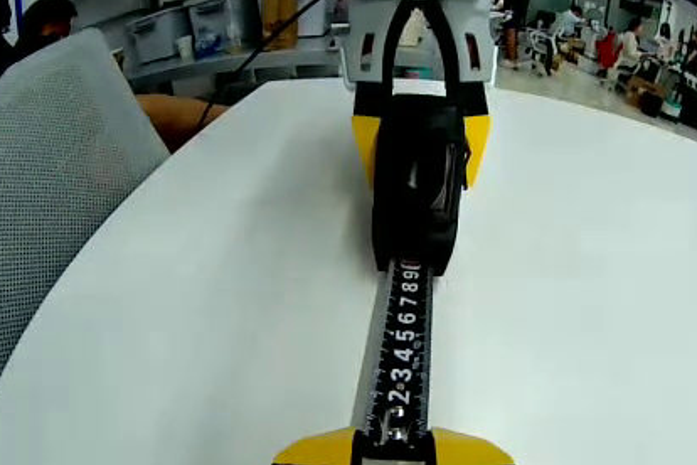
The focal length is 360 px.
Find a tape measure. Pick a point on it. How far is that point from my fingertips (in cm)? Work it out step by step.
Where the fingertips would meet: at (410, 427), depth ≈ 12.5 cm
Tape measure: at (398, 406), depth ≈ 12.8 cm
Ahead = object depth - fingertip depth = 12.8 - 12.5 = 0.3 cm
Right of the fingertips ≈ -0.5 cm
Down from the fingertips ≈ -0.8 cm
Total distance = √(ahead² + right² + down²) = √(0.3² + (-0.5)² + (-0.8)²) = 1.0 cm
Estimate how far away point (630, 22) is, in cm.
365.0
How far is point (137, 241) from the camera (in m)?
0.216
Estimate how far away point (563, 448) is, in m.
0.129
